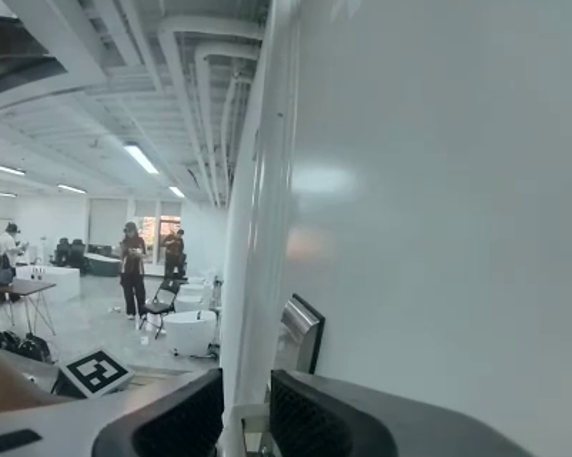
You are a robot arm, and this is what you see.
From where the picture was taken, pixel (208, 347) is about 233.7 centimeters away.
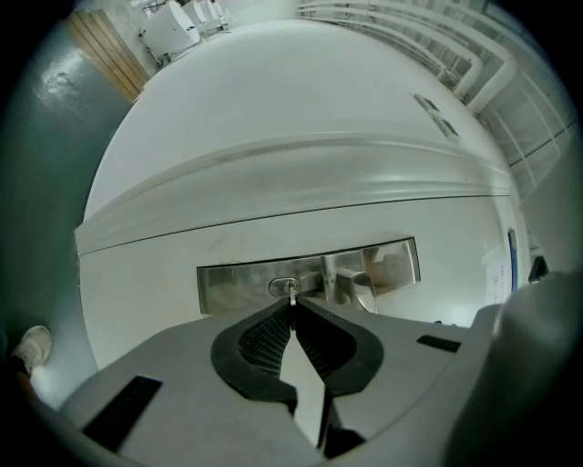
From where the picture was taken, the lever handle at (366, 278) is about 11.1 centimeters away.
